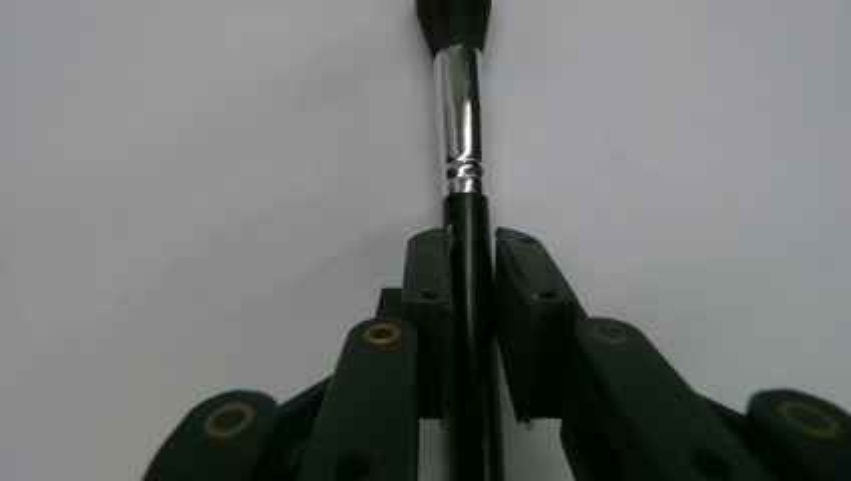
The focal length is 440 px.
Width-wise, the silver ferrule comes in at 10 millimetres.
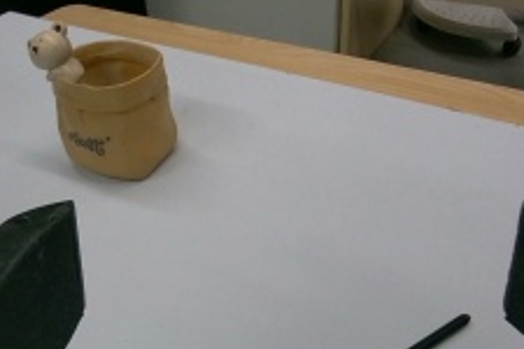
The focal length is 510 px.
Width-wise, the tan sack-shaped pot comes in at 74 millimetres.
